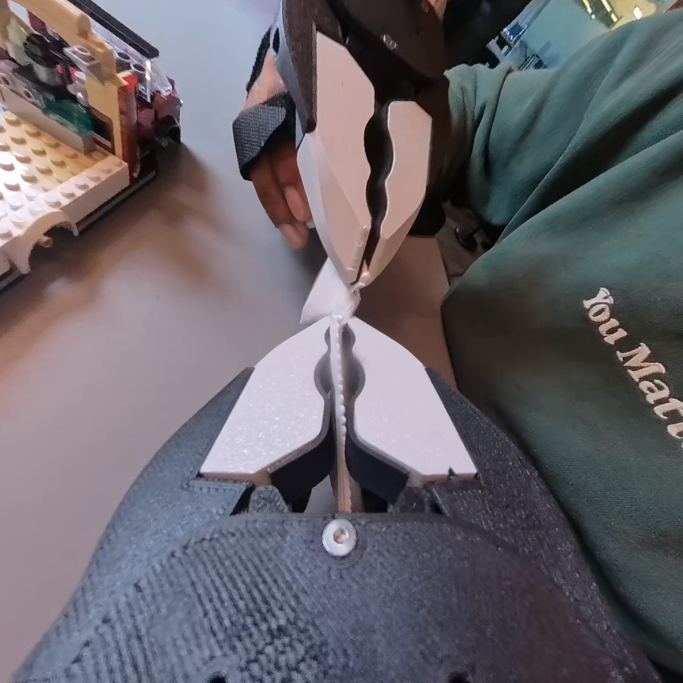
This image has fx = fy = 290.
Euclidean distance the spot at pixel (183,313) to the white bag seen at (325,295) (centimetres): 8.3
farther from camera (the white bag seen at (325,295) vs the spot at pixel (301,272)): spot at pixel (301,272)
measured depth of the spot at pixel (612,619) (centimetres): 4.5
spatial distance the spot at pixel (189,257) to the spot at pixel (612,619) (centimetres): 20.7
the spot at pixel (449,38) distance from viewpoint (centimetres): 94.6
